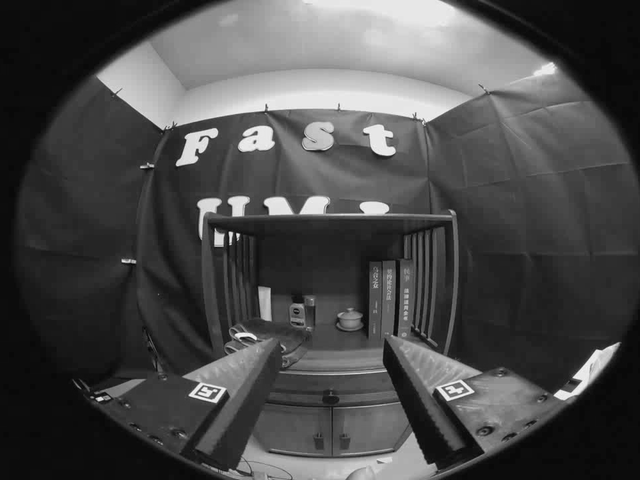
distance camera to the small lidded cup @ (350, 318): 65 centimeters
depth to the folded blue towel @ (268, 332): 50 centimeters
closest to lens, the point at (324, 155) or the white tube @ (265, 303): the white tube @ (265, 303)
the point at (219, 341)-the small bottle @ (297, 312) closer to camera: the point at (219, 341)
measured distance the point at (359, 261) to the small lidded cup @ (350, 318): 23 centimeters
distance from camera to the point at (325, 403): 37 centimeters
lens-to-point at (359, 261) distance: 76 centimeters
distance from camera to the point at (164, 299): 106 centimeters
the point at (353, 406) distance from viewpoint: 36 centimeters
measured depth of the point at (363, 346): 53 centimeters
